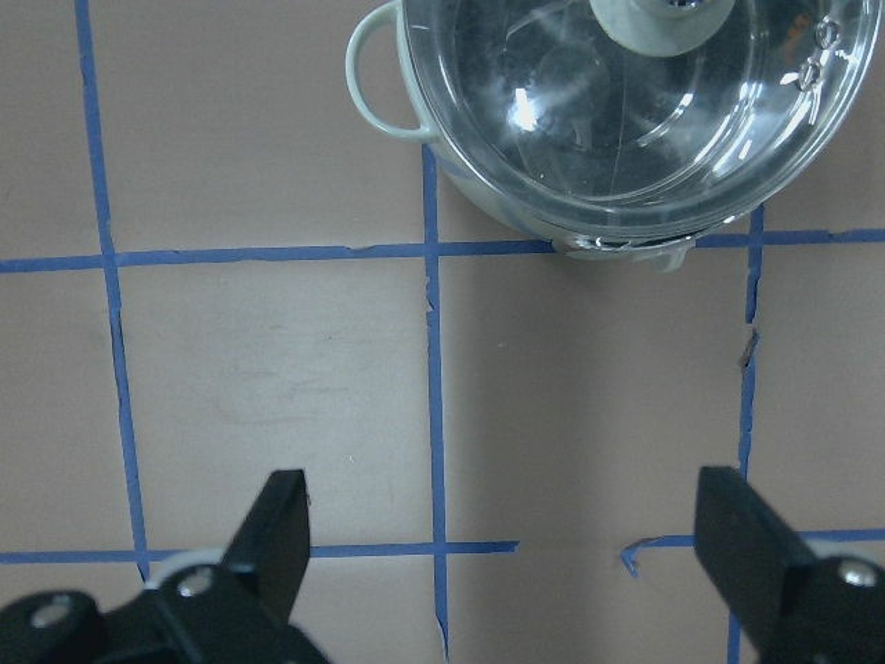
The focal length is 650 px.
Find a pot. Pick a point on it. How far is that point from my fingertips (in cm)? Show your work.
Where the fingertips would meet: at (500, 486), depth: about 15.9 cm
Pot: at (616, 127), depth: about 43.3 cm
Ahead = object depth - fingertip depth = 43.3 - 15.9 = 27.4 cm
Right of the fingertips: about 9.7 cm
Down from the fingertips: about -17.4 cm
Straight-line distance = sqrt(ahead^2 + right^2 + down^2) = sqrt(27.4^2 + 9.7^2 + (-17.4)^2) = 33.9 cm
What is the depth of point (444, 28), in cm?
34.2
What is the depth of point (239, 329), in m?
0.489
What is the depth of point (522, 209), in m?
0.346
